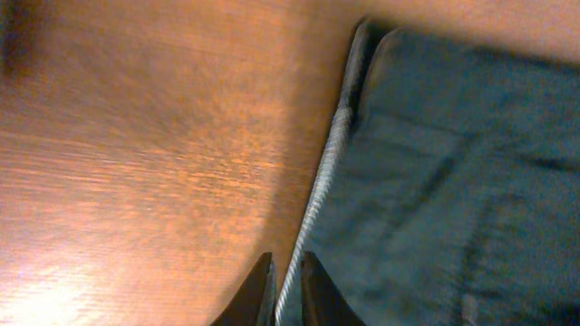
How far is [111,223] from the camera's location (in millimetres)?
130

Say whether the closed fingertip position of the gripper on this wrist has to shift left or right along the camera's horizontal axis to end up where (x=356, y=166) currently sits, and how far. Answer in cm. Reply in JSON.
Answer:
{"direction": "right", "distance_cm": 3.3}

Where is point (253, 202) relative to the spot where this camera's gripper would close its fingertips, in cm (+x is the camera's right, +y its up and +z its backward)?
(-1.7, 1.6, -4.4)

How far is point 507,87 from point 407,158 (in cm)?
6.6

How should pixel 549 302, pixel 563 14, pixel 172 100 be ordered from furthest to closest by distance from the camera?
pixel 549 302, pixel 563 14, pixel 172 100

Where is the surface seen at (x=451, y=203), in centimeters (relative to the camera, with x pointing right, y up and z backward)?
(8.7, -2.1, -15.9)

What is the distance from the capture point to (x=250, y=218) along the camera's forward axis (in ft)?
0.459

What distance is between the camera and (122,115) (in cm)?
12.5

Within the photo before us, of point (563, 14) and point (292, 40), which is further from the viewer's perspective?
point (563, 14)

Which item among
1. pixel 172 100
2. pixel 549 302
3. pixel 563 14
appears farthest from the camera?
pixel 549 302

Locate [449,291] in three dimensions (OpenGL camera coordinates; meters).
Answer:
(0.091, -0.073, -0.168)

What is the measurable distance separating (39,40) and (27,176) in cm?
5.6

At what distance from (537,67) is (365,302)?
6.10 inches

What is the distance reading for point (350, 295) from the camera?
0.154m

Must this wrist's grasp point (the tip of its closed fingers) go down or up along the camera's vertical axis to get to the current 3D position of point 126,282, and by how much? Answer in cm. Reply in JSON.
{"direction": "down", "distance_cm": 2.1}

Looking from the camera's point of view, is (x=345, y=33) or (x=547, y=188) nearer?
(x=345, y=33)

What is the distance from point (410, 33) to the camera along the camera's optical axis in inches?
5.53

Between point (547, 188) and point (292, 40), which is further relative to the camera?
point (547, 188)

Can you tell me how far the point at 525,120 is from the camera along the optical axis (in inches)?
6.21

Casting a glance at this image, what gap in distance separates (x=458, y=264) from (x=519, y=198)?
51 millimetres

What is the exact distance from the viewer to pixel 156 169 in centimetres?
13.0

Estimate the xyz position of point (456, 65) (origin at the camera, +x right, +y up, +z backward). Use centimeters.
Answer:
(8.3, 5.0, -14.7)

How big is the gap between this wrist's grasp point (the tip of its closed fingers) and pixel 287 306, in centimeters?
6.5

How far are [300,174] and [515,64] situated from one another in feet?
0.416

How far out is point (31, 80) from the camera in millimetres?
117

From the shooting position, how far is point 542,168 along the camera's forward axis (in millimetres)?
165

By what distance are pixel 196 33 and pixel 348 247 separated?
0.405 feet
